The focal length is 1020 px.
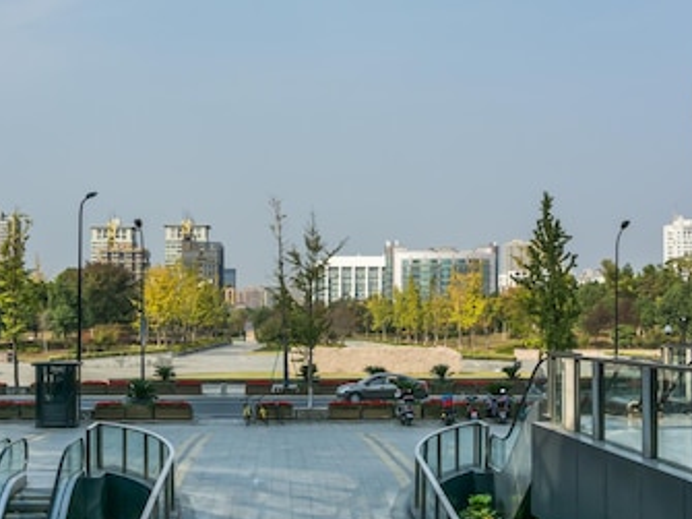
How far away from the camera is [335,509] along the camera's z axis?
16844 millimetres

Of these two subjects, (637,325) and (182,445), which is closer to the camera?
(182,445)

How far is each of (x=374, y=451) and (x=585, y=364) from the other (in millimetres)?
12552

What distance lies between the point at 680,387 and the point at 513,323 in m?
54.2

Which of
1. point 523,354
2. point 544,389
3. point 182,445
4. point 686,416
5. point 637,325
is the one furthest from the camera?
point 637,325

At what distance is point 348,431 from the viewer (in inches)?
1128

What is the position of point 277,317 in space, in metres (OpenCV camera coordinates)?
(-5.33, 4.53, 78.85)

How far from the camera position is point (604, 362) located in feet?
38.9

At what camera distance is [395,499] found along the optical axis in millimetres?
17659

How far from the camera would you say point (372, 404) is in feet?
105

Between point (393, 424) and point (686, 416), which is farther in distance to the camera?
point (393, 424)

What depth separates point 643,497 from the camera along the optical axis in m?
10.0

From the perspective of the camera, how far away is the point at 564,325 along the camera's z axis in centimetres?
3895

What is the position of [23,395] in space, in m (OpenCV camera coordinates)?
(-12.75, 5.39, 39.46)

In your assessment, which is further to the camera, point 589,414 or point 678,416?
point 589,414

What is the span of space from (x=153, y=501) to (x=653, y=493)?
6.27 metres

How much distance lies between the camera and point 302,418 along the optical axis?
30.9 m

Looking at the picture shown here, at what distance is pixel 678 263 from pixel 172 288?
126ft

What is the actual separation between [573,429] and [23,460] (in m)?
10.5

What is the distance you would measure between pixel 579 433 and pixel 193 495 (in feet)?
26.5

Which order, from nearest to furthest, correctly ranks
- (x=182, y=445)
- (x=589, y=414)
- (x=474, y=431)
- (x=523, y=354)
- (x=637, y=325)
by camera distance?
(x=589, y=414), (x=474, y=431), (x=182, y=445), (x=523, y=354), (x=637, y=325)

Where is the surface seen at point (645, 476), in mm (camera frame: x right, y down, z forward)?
(2917, 2120, 9976)

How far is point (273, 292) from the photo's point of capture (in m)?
44.3
